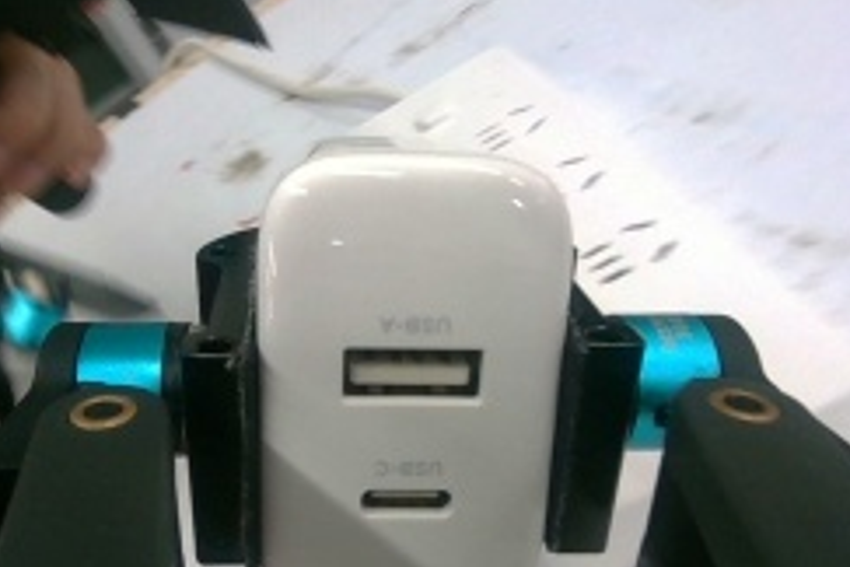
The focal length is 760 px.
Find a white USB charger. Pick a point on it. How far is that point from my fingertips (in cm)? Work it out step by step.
Where the fingertips would meet: at (377, 372), depth ≈ 11.2 cm
White USB charger: at (407, 260), depth ≈ 8.6 cm
Ahead = object depth − fingertip depth = 8.6 − 11.2 = -2.6 cm
Right of the fingertips ≈ 0.1 cm
Down from the fingertips ≈ -1.4 cm
Straight-line distance = √(ahead² + right² + down²) = √((-2.6)² + 0.1² + (-1.4)²) = 3.0 cm
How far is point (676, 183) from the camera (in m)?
0.267
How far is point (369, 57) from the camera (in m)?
0.439
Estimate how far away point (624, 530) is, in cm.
17.8
